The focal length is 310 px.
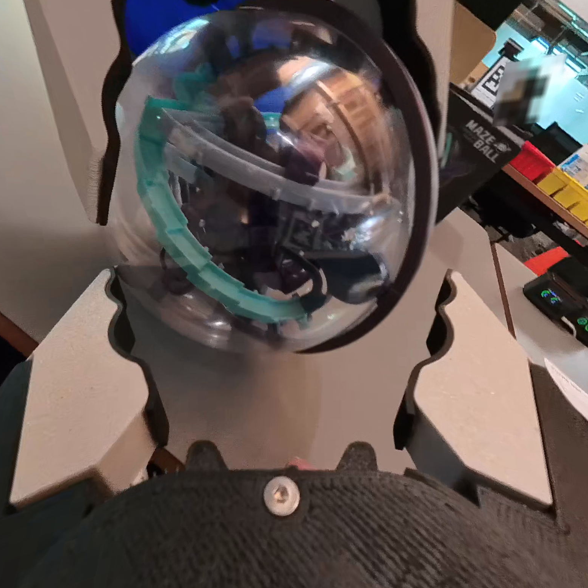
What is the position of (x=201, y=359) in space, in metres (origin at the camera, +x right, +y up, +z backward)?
(-0.058, -0.040, -0.189)

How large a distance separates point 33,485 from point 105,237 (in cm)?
17.9

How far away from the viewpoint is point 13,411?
0.212 ft

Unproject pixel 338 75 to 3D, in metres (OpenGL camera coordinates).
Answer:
(0.016, 0.078, -0.107)

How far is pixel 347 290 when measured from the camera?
12.0 cm

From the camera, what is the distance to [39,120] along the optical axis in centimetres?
23.0

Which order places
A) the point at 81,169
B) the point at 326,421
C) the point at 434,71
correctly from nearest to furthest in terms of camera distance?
1. the point at 81,169
2. the point at 434,71
3. the point at 326,421

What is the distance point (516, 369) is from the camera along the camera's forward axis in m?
0.08

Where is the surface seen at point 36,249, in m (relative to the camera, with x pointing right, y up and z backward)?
(-0.153, 0.027, -0.174)

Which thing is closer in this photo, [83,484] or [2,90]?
[83,484]

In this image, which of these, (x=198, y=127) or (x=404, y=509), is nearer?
(x=404, y=509)

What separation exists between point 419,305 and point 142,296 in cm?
32.0

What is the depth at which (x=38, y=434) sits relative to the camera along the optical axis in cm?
6.1

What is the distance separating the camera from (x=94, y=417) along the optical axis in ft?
0.21

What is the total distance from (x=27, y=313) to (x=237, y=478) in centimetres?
16.5

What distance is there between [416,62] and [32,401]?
0.16 meters

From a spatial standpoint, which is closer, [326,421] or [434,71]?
[434,71]

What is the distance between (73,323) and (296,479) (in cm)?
7.7

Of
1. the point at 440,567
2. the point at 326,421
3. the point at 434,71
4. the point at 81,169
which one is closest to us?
the point at 440,567

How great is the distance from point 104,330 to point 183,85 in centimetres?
8.9

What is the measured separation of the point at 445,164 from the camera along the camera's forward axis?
1.442 feet

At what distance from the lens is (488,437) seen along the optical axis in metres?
0.07

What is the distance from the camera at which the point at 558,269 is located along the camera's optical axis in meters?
0.60
